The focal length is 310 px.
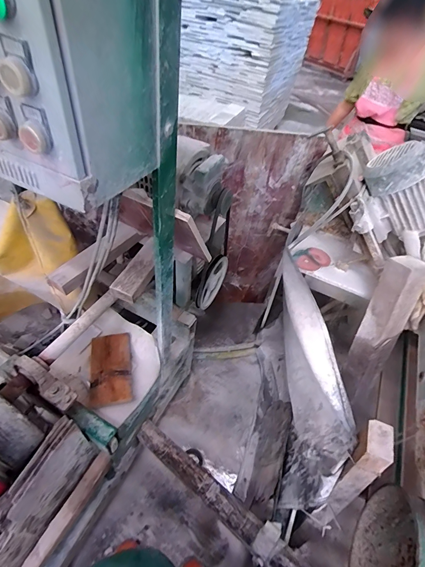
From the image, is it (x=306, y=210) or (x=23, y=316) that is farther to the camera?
(x=23, y=316)

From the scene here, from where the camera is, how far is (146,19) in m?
0.355

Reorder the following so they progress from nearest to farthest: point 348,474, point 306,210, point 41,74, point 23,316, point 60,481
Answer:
point 41,74, point 348,474, point 60,481, point 306,210, point 23,316

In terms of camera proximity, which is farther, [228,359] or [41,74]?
[228,359]

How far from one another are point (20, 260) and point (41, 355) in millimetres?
314

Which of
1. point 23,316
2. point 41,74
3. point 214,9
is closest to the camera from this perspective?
point 41,74

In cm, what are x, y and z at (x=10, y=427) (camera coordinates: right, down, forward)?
(-39.6, 28.2, 60.0)

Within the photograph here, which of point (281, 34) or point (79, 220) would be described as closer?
point (79, 220)

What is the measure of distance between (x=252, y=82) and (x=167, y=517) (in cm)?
277.0

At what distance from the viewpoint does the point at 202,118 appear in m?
1.361

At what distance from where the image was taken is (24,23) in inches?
11.17

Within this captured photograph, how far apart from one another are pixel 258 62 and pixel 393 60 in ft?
3.702

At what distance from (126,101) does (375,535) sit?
101.3 cm

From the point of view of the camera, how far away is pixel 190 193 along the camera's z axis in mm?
852

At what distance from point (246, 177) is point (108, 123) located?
0.849 metres

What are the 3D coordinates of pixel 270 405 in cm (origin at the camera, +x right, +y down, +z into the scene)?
(25.8, 54.2, 135.8)

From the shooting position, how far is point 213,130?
3.337 ft

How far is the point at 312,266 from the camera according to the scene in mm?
1041

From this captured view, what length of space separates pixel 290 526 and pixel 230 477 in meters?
0.332

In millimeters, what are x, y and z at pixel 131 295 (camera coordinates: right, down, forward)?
(-207, 29, 786)

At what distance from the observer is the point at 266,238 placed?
1.409m

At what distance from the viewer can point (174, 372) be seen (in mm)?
1098

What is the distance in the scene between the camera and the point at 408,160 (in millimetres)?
749
